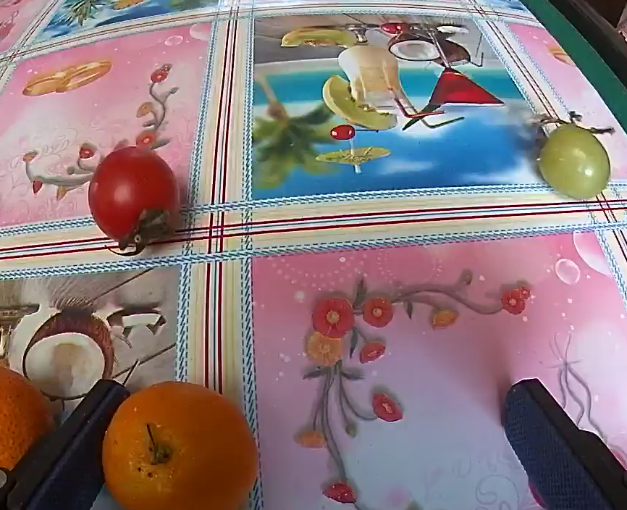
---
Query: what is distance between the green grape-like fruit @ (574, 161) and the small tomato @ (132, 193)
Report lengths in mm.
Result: 150 mm.
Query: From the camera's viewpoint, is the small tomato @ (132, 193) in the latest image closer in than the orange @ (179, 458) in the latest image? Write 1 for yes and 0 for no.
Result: 0
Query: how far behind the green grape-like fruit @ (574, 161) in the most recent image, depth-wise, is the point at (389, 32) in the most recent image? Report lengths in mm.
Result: 66 mm.
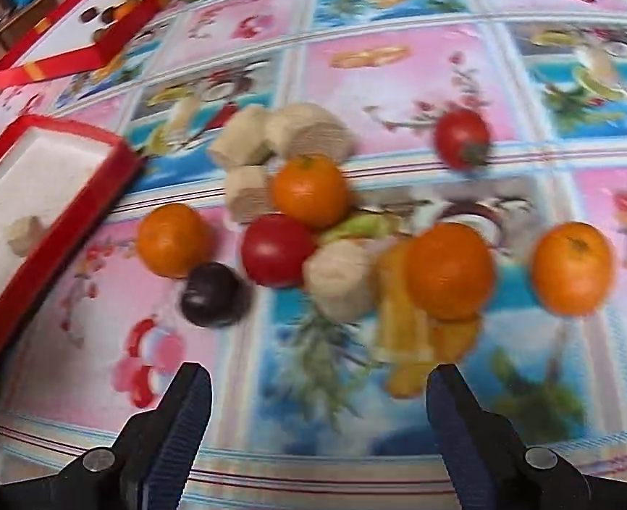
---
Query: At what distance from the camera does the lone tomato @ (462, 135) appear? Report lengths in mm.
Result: 188 mm.
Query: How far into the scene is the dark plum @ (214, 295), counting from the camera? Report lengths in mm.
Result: 179 mm.
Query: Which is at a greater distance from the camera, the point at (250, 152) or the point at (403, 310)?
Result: The point at (250, 152).
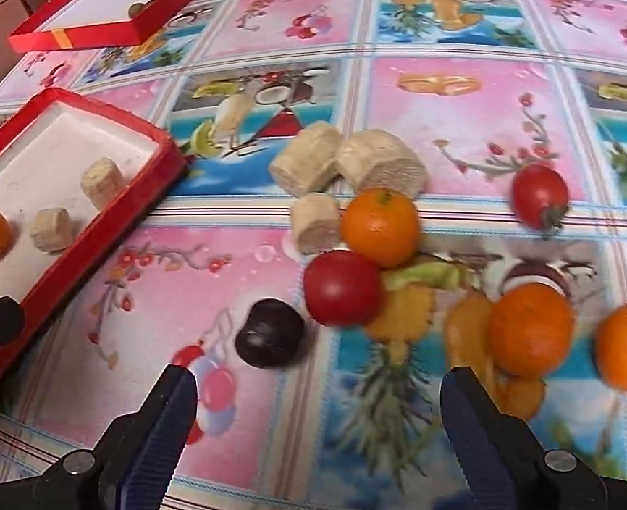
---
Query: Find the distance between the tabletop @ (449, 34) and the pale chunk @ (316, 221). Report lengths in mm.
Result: 213 mm.
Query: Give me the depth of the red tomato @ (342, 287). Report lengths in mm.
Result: 169 mm.
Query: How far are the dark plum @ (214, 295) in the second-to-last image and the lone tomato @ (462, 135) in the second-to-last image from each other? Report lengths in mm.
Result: 128 mm.
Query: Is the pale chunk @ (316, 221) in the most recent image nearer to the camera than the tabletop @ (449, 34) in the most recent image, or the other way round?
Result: The pale chunk.
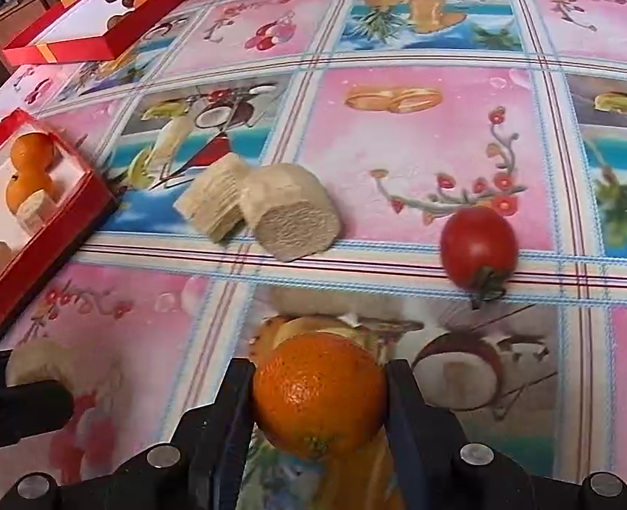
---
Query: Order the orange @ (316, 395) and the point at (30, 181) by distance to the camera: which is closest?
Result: The orange @ (316, 395).
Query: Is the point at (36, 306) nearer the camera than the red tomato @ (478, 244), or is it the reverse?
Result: The red tomato @ (478, 244).
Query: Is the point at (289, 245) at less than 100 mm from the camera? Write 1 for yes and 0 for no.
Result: 0
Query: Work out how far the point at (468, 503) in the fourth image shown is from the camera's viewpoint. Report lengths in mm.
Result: 69 mm.
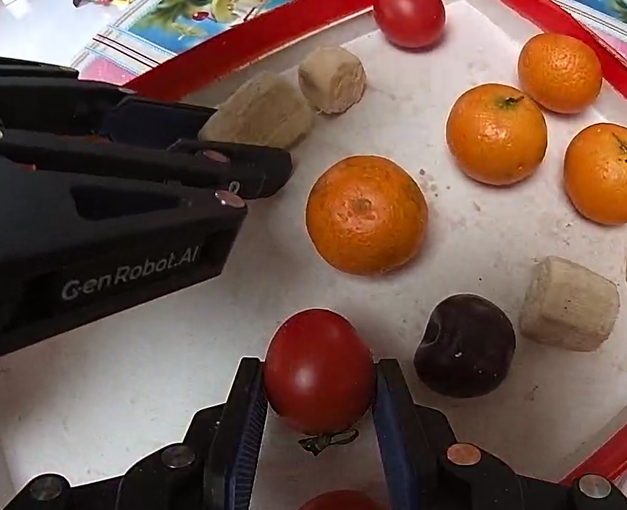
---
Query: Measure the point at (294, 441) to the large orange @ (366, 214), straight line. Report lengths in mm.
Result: 70 mm.
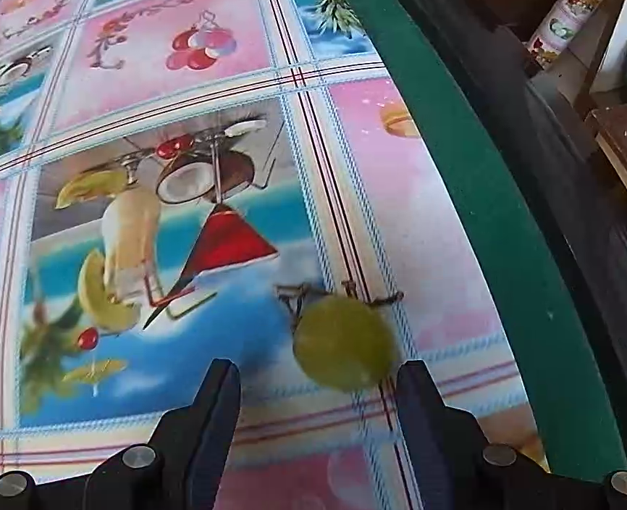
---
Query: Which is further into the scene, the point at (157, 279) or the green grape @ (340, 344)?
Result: The point at (157, 279).
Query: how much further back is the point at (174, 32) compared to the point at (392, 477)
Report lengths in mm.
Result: 118 mm.
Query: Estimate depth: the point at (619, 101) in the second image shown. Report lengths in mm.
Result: 205 mm.
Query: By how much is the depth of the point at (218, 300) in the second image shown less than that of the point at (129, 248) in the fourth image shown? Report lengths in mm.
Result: 39 mm.
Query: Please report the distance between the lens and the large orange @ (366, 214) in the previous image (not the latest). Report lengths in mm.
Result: 121 mm.
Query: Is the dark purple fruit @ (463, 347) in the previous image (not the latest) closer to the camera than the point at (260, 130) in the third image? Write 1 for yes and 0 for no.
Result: 1
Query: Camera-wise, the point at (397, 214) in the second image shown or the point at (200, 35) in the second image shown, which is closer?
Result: The point at (397, 214) in the second image shown.
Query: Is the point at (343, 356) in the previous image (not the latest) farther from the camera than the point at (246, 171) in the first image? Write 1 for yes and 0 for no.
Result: 0
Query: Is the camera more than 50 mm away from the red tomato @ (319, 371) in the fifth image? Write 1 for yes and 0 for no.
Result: 1
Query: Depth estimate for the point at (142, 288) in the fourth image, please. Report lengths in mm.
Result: 201 mm.
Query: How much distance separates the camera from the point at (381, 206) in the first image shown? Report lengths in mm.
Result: 145 mm.
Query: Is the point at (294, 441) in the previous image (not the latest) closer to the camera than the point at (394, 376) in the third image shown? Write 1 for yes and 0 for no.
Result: 1
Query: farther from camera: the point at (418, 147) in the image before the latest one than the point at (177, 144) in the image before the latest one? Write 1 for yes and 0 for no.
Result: 1
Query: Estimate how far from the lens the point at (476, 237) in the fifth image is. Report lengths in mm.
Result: 143 mm.
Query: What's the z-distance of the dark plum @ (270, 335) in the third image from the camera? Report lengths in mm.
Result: 168 mm.
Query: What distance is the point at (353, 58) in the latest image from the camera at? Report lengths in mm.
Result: 201 mm.
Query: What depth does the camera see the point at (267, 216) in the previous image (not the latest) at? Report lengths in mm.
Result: 159 mm.
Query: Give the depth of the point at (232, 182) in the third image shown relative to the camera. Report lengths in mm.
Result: 249 mm.
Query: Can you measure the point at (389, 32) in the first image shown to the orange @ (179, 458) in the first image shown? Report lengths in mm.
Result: 209 mm.
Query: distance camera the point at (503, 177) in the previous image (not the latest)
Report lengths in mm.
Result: 135 mm.
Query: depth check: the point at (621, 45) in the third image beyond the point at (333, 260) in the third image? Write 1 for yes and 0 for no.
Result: 1
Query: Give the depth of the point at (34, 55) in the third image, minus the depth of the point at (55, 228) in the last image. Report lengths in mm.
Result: 274 mm.
